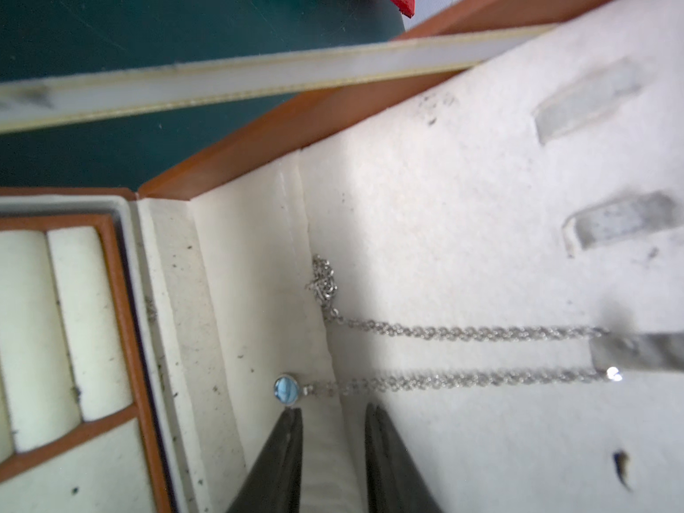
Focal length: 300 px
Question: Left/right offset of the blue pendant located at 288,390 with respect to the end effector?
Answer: left by 14 mm

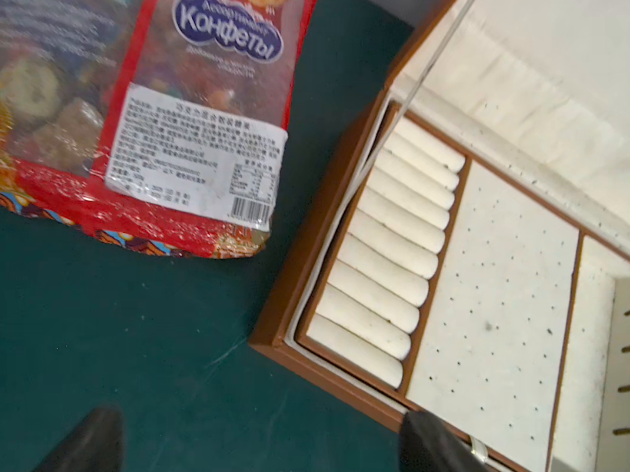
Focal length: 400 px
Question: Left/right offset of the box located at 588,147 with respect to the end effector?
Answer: right by 210 mm

